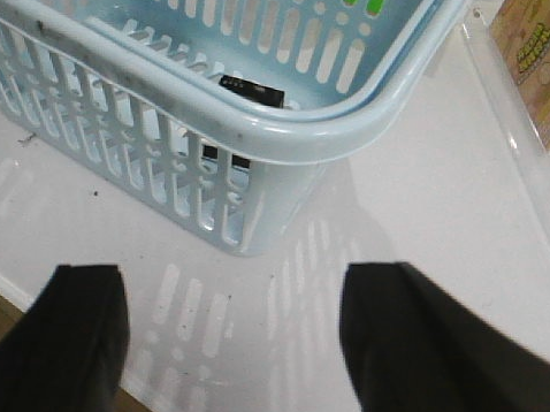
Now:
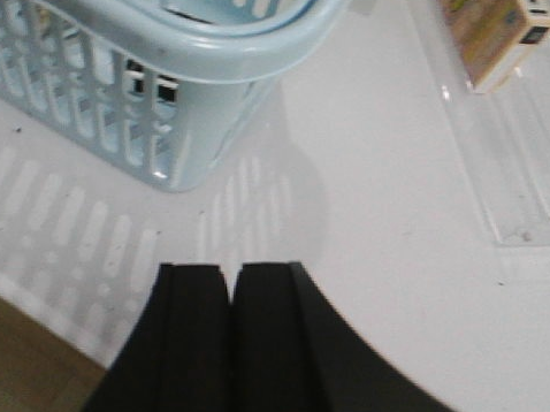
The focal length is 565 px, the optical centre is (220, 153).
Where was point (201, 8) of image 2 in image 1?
[265, 74]
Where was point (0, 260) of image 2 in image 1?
hidden
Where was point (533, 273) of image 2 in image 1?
out of view
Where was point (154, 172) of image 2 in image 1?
[226, 237]
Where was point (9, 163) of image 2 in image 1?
[86, 227]
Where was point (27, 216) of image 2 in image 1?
hidden
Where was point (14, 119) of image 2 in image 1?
[91, 182]
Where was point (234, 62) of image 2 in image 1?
[309, 145]
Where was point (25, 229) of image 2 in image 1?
hidden
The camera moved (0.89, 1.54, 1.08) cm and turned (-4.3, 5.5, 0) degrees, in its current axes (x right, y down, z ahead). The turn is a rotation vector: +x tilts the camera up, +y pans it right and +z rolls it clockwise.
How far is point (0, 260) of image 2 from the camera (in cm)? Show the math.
Same point in image 1: hidden, so can't triangulate
Estimated depth: about 35.5 cm
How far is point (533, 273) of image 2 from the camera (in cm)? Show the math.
Same point in image 1: out of view, so can't triangulate
Estimated depth: about 40.6 cm
